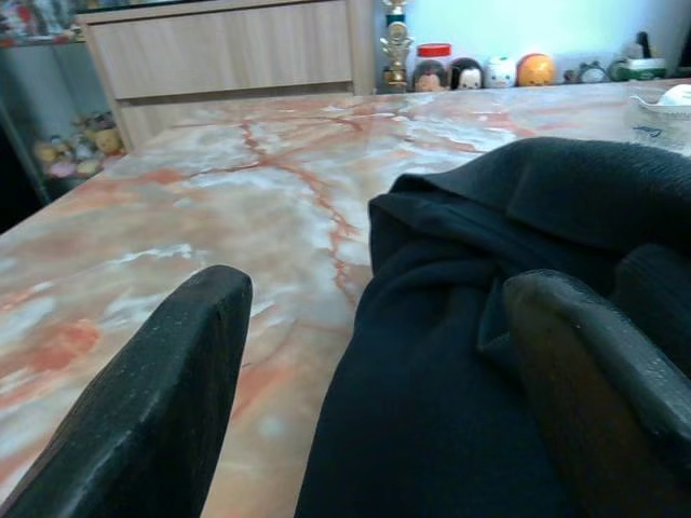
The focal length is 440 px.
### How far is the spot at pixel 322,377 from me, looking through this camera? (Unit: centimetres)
20.0 cm.

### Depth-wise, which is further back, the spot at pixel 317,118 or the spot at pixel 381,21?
The spot at pixel 381,21.

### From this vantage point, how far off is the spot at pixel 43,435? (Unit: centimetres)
18.6 cm.

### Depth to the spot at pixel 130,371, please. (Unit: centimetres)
6.1 cm.

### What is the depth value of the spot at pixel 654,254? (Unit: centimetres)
11.3 cm.

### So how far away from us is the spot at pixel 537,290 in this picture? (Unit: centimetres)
8.6 cm.

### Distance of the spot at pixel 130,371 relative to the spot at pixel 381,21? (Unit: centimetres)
151.2 cm.

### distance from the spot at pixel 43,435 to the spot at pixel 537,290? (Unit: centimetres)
20.6 cm.

